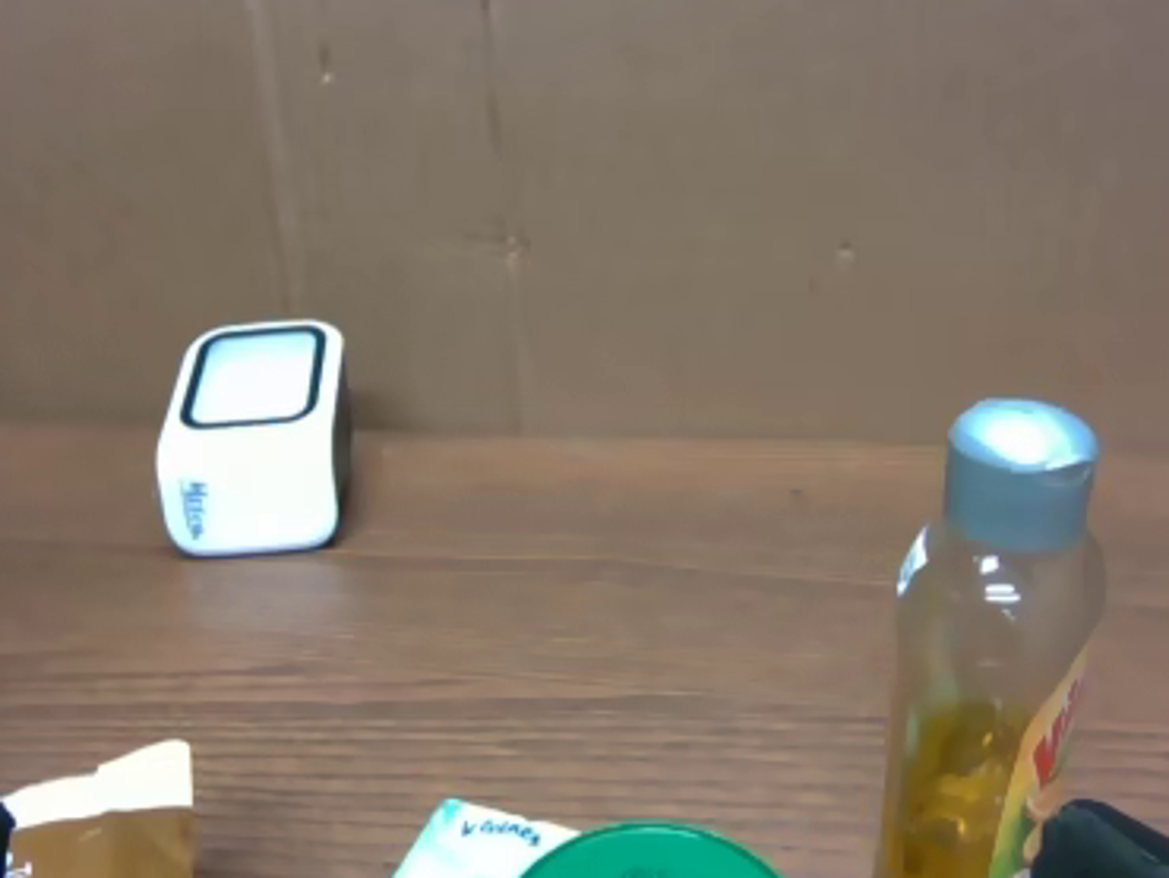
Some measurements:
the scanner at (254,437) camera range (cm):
51.7
